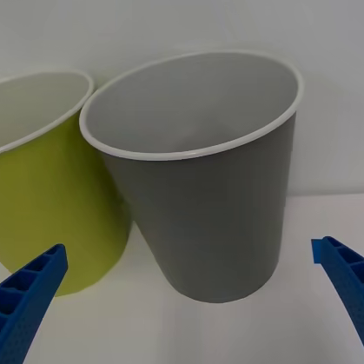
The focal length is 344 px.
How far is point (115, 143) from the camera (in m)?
0.343
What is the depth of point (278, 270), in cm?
41.1
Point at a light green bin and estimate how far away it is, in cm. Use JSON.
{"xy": [48, 204], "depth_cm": 34.0}
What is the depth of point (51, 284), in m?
0.129
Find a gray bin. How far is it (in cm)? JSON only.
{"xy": [213, 221], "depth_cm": 29.7}
